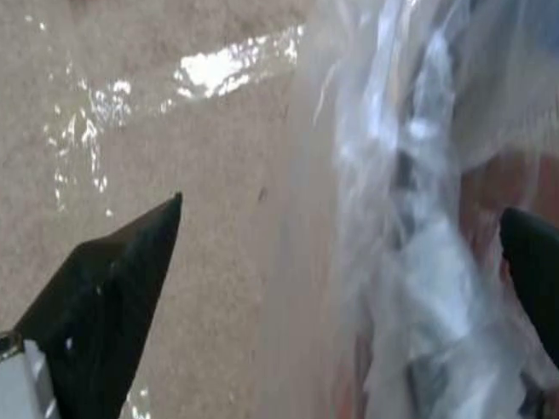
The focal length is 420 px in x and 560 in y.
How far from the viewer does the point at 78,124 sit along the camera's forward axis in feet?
1.264

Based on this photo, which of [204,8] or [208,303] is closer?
[208,303]

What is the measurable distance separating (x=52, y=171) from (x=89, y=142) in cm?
3.4

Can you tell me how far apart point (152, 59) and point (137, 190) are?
113mm

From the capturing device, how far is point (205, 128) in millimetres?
399

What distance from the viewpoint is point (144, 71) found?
41.5cm

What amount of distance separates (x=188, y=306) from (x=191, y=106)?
0.489ft

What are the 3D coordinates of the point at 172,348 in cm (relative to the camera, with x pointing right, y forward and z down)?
(-8.1, 32.6, 8.0)

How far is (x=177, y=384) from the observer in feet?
1.036

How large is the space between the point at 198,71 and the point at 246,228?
0.458 feet

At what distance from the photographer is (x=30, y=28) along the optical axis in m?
0.421

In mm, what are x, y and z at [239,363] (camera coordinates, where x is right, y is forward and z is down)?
(-30, 323, 89)

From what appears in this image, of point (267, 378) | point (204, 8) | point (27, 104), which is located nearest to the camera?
point (267, 378)

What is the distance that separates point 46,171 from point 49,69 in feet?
0.280

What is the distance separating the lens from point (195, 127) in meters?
0.398

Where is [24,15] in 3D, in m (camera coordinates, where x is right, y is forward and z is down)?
(-0.247, 0.425, -0.141)

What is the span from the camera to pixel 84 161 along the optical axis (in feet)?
1.220

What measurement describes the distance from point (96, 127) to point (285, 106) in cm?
17.3

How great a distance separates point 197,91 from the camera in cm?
41.3

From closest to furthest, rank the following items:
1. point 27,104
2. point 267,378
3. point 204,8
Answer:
1. point 267,378
2. point 27,104
3. point 204,8

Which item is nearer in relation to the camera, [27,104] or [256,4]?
[27,104]

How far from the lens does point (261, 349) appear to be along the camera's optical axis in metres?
0.325
